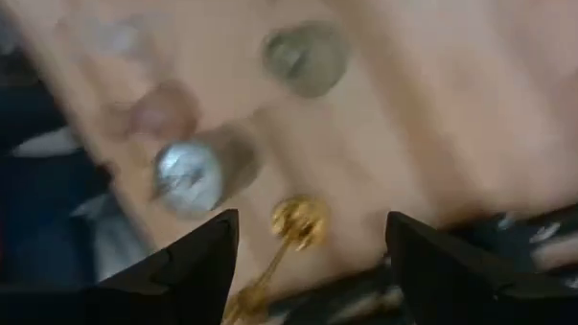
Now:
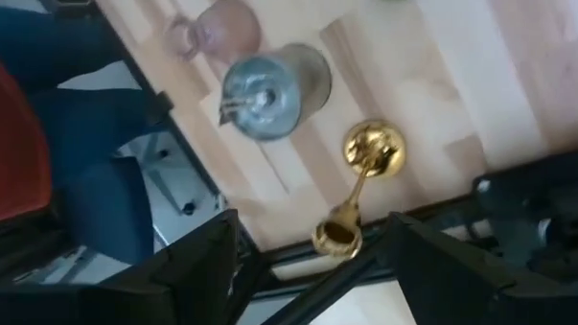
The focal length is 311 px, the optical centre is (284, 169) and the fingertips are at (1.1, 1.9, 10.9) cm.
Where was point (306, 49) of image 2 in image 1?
[237, 131]
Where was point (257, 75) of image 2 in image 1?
[184, 158]
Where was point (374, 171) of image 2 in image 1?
[298, 242]
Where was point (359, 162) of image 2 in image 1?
[285, 233]
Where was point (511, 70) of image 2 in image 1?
[407, 157]
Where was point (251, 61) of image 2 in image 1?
[179, 148]
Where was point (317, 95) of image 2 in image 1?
[247, 170]
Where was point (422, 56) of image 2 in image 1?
[337, 143]
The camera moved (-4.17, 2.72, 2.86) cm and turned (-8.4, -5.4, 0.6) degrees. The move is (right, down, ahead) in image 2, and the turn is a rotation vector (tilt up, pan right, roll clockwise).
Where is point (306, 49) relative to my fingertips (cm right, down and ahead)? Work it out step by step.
Match in image 1: (237, 131)
Lens distortion: small
With the camera's turn undone = (237, 131) rotated by (8.4, 5.4, -0.6) degrees = (265, 84)
Disparity in x = 265 - 306 = -41 px
Pixels from centre = 265 - 284 = -19 px
Depth = (focal length · move right - pixels from centre · move ahead) / disparity = (311 · (-4.17) - (-19) · 2.86) / (-41) = (-1296.87 - (-54.34)) / (-41) = -1242.53 / (-41) = 30.3 cm
Right of the camera = (x - centre x) · depth / focal length = (306 - 284) · 30.3 / 311 = 2.1 cm
Down from the camera = (y - centre y) · depth / focal length = (49 - 169) · 30.3 / 311 = -11.7 cm
From the fingertips = (right, down, depth) - fingertips = (2.1, -11.7, 30.3) - (1.1, 1.9, 10.9) = (1.0, -13.6, 19.4) cm
If I closed now, would that point be between the fingertips? no
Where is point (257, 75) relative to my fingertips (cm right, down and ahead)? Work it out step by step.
Match in image 1: (184, 158)
Lens distortion: small
With the camera's turn undone = (184, 158) rotated by (8.4, 5.4, -0.6) degrees = (214, 114)
Disparity in x = 214 - 257 = -43 px
Pixels from centre = 214 - 284 = -70 px
Depth = (focal length · move right - pixels from centre · move ahead) / disparity = (311 · (-4.17) - (-70) · 2.86) / (-43) = (-1296.87 - (-200.2)) / (-43) = -1096.67 / (-43) = 25.5 cm
Right of the camera = (x - centre x) · depth / focal length = (257 - 284) · 25.5 / 311 = -2.2 cm
Down from the camera = (y - centre y) · depth / focal length = (75 - 169) · 25.5 / 311 = -7.7 cm
From the fingertips = (right, down, depth) - fingertips = (-2.2, -7.7, 25.5) - (1.1, 1.9, 10.9) = (-3.3, -9.6, 14.6) cm
If I closed now, would that point be between the fingertips? no
